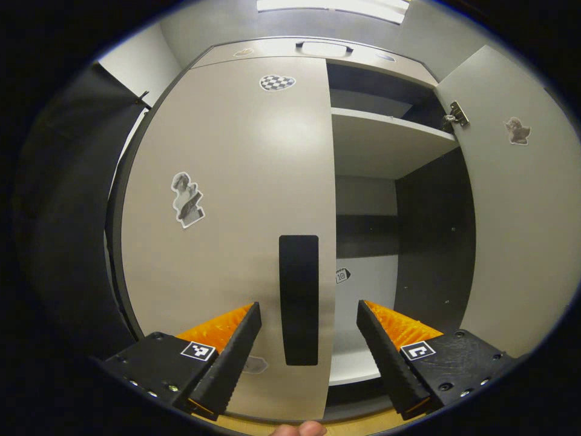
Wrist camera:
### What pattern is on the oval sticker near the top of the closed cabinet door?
It has a black and white checkered pattern.

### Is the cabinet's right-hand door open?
Yes, the right-hand door is swung open.

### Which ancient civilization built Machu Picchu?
The Inca

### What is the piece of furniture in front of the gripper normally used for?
It is a cabinet, normally used for storing things on shelves behind doors.

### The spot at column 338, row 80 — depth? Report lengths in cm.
26.9 cm

